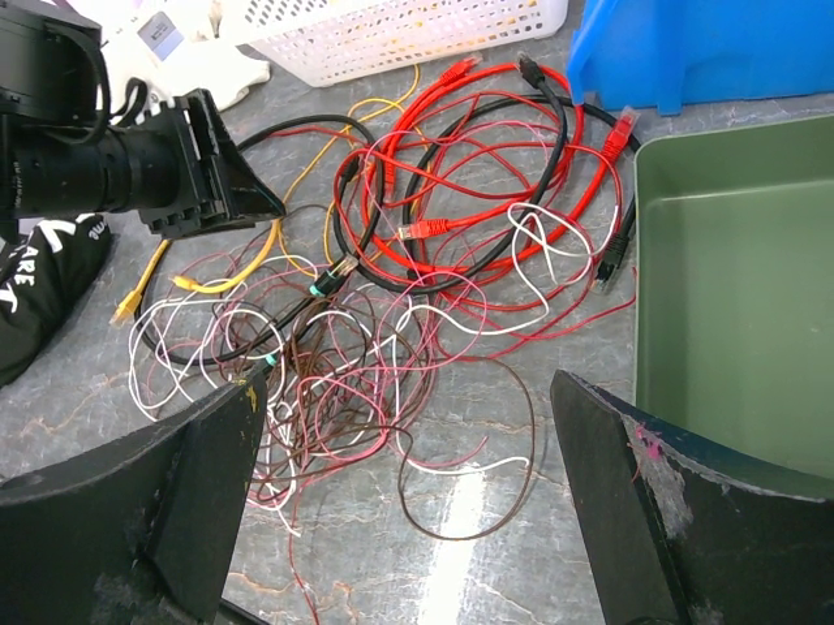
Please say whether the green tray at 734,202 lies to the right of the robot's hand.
Yep
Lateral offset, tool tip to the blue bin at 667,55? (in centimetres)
Right: 16.6 centimetres
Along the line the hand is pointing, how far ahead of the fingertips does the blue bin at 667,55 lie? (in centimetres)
About 25.3 centimetres
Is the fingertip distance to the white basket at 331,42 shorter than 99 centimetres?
Yep
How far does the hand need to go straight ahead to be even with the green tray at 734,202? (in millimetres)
About 181 millimetres
